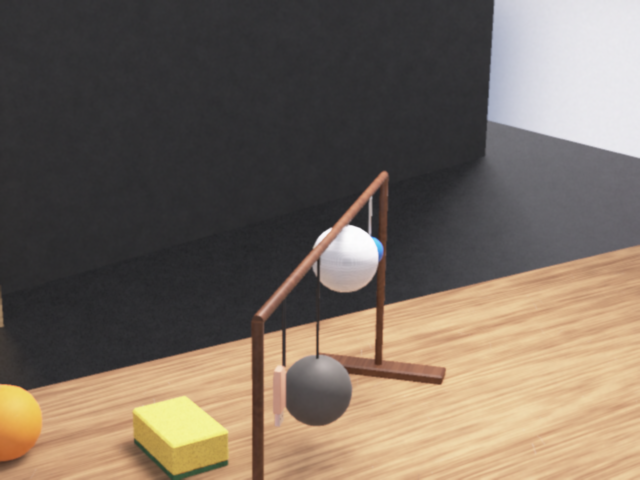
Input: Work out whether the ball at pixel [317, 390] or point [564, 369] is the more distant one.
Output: point [564, 369]
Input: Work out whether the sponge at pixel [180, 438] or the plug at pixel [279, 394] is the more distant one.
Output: sponge
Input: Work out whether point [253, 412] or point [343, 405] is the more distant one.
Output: point [343, 405]
